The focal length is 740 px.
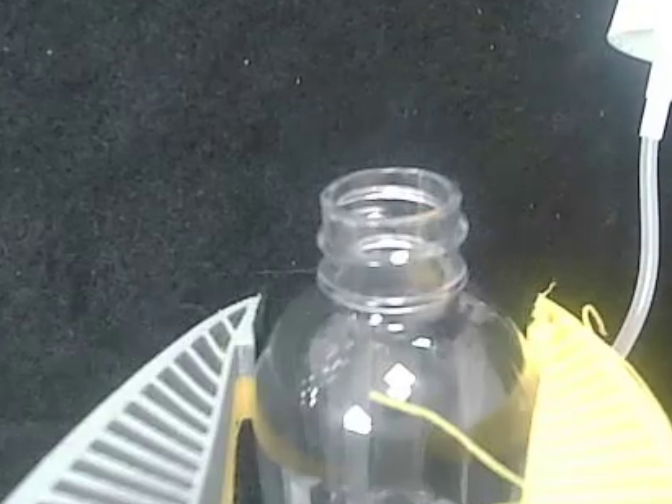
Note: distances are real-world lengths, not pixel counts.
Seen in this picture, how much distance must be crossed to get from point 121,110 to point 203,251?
35 mm

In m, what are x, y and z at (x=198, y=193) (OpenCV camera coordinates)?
(-0.030, -0.013, 0.161)

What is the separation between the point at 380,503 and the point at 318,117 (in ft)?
0.269

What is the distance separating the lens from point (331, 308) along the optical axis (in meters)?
0.114

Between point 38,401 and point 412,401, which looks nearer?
point 412,401

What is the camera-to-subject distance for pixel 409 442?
0.105m

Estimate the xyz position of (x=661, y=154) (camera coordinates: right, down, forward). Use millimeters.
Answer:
(68, -20, 152)

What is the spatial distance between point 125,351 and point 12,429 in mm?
31

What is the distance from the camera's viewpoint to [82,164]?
0.163 metres

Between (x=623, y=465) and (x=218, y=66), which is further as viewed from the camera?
(x=218, y=66)

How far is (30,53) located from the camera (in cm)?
16.1

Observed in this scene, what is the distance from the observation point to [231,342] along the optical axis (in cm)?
11.9

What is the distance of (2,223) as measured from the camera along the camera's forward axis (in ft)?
0.545

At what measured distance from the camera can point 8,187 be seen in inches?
6.50

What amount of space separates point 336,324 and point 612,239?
73 mm

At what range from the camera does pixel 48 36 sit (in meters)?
0.161
